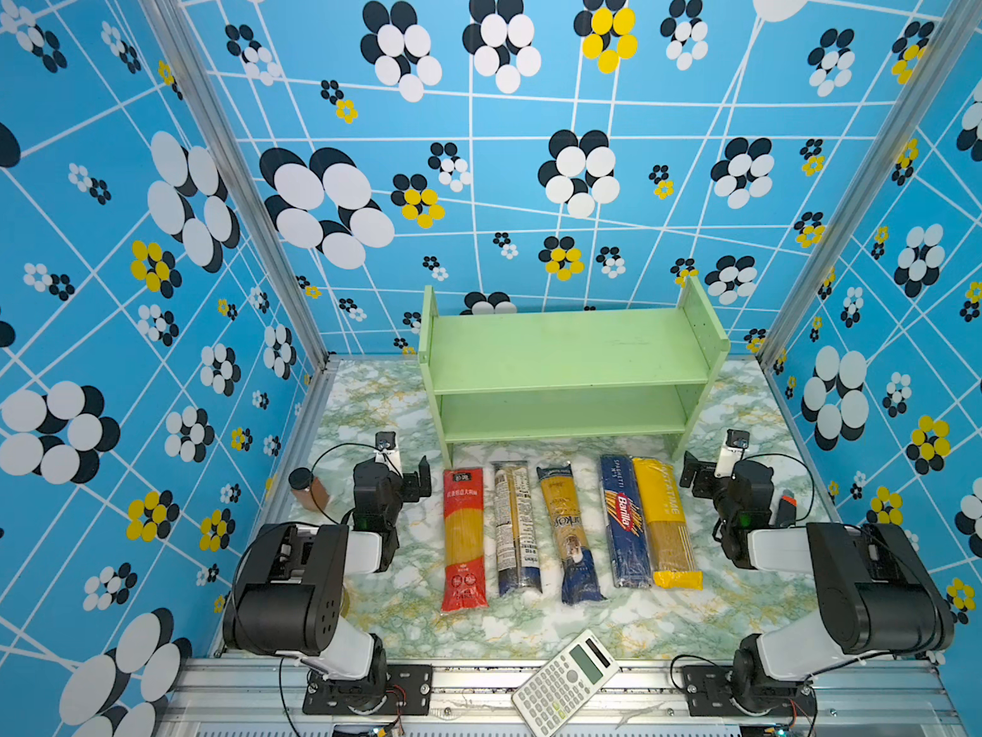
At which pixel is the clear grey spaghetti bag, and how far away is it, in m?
(517, 553), 0.864 m
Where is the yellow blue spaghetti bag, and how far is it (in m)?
(579, 580), 0.826 m
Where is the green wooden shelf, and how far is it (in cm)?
(490, 377), 80.1 cm
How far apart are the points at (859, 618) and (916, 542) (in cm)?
51.8
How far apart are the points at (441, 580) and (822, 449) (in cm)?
87.5
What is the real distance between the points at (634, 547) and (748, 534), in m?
0.221
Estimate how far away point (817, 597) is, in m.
0.504
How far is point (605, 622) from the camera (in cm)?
82.1
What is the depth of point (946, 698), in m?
0.745
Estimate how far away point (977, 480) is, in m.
0.698
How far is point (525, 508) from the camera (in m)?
0.927
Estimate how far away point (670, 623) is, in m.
0.820
